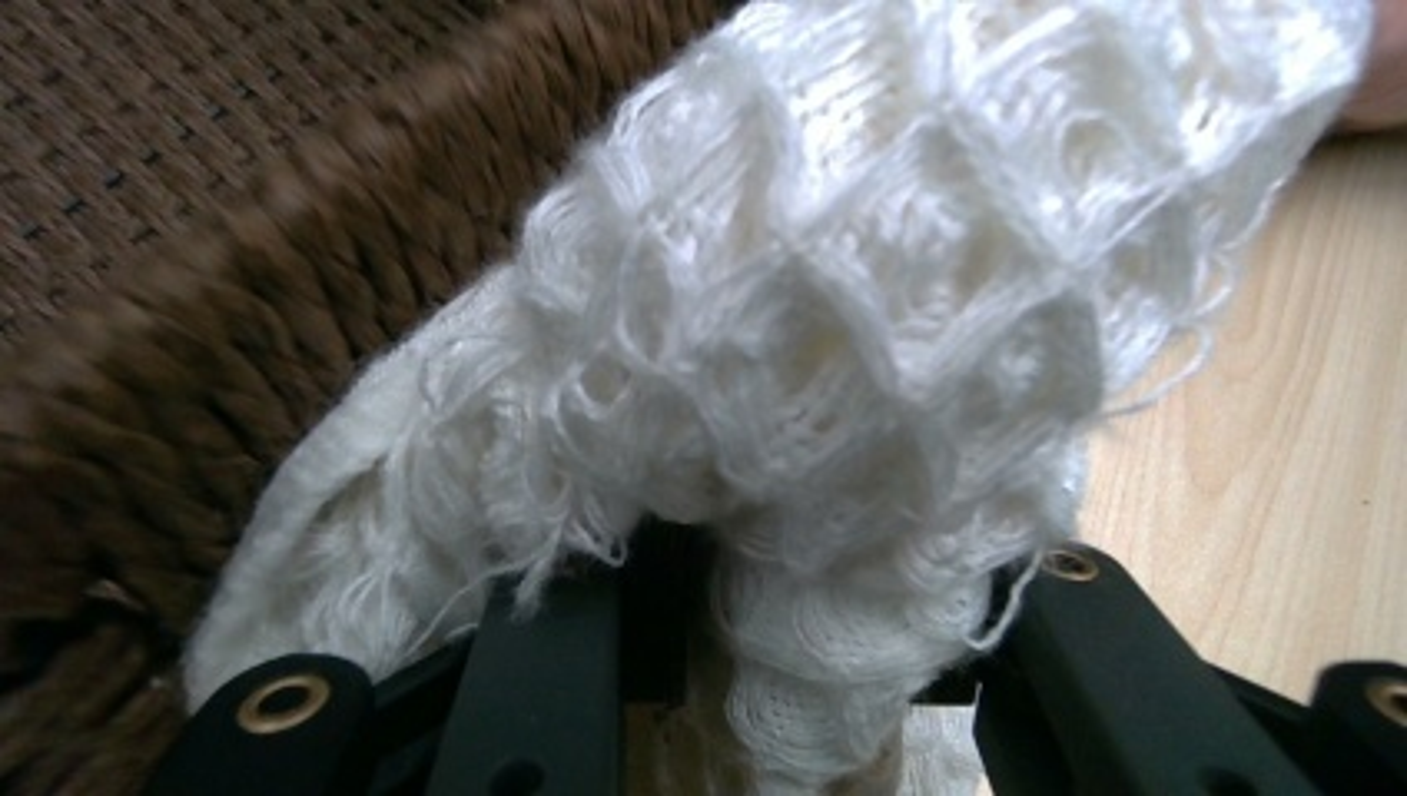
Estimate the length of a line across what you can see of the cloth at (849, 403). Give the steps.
Physical span ≈ 5.8 cm
Opposite edges: (541, 198), (1057, 542)
Apparent span = √((1057 - 541)² + (542 - 198)²) = 620 px
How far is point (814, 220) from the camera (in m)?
0.05
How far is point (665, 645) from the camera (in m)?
0.08
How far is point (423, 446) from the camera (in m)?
0.07
